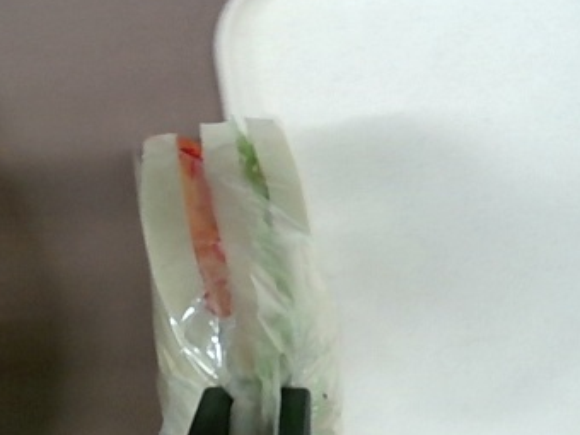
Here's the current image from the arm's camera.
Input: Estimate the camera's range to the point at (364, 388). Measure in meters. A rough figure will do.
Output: 0.33 m
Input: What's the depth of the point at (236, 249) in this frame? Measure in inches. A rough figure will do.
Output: 7 in
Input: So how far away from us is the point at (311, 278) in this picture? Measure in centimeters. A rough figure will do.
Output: 18 cm
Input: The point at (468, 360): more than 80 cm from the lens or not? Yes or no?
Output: No
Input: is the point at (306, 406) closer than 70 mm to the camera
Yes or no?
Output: No
